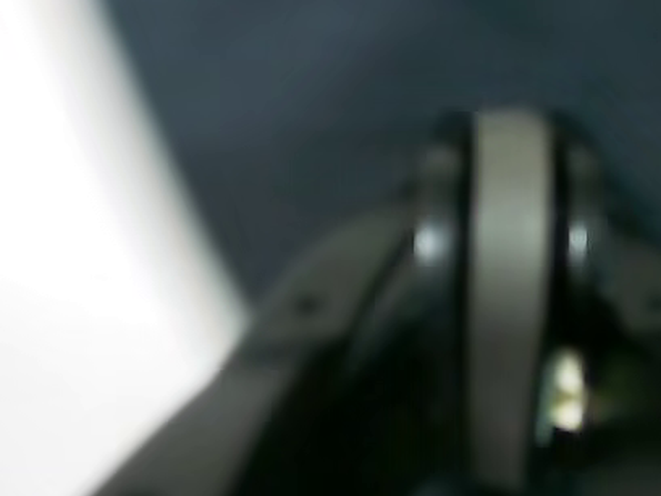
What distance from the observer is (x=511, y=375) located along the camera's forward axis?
0.10 metres

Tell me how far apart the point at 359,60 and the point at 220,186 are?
0.03 m

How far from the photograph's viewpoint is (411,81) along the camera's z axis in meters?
0.15

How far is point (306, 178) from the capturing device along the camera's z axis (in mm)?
156

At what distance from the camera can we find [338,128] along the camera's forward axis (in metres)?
0.15

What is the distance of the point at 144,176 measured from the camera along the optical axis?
15.9 centimetres

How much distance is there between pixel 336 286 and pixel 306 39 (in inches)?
2.78

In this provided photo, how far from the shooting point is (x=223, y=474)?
2.75 inches

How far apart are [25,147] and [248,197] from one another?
0.04m

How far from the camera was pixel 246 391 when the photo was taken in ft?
0.26

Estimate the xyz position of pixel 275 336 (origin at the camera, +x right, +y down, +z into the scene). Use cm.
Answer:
(-0.5, 0.8, 8.7)

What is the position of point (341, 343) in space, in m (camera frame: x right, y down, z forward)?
(0.001, 0.009, 0.085)

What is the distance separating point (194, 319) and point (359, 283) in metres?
0.07

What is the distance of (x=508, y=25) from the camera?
0.14 m

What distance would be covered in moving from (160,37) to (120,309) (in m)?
0.05

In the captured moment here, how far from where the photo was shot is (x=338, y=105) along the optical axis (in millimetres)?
153

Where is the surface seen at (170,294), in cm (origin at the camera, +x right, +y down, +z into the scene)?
(-2.7, 0.8, 16.1)
